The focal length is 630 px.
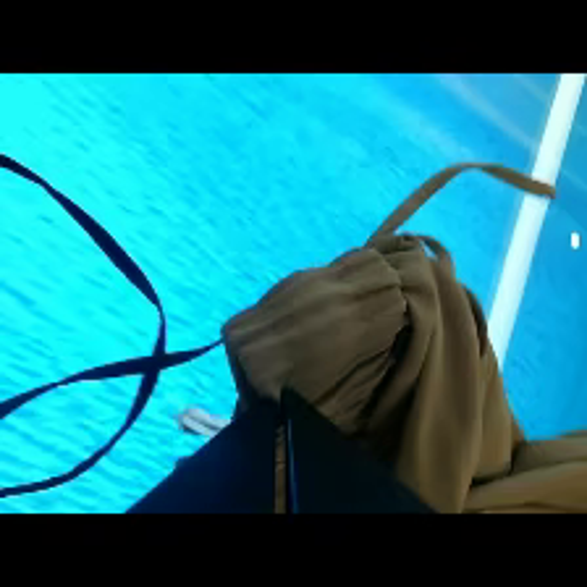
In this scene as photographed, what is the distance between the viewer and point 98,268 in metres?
0.312

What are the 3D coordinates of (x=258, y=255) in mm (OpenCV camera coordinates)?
(-9, -27, 351)

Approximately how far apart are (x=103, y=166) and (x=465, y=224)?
0.775 feet

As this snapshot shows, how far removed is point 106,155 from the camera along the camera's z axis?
316 millimetres

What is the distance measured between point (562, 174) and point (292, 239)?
0.748ft

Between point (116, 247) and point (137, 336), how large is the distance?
0.152 feet

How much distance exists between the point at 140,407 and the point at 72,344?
4.7 cm

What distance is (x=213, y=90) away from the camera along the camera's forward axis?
13.39 inches

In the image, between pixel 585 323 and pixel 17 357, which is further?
pixel 585 323

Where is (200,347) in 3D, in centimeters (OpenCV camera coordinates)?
(-3.9, 2.3, 33.5)

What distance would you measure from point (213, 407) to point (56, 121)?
0.540 ft

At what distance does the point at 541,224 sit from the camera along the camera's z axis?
44.8cm

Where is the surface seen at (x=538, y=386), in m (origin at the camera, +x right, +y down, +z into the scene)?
(0.188, 0.059, 0.447)

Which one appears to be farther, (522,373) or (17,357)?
(522,373)

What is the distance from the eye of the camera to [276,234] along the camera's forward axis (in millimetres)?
356

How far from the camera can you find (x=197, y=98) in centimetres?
33.6

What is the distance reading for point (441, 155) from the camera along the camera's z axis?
1.340ft

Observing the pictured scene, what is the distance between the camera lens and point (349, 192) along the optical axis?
0.377m

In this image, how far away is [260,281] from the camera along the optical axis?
351mm

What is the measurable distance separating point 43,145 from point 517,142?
31.4cm
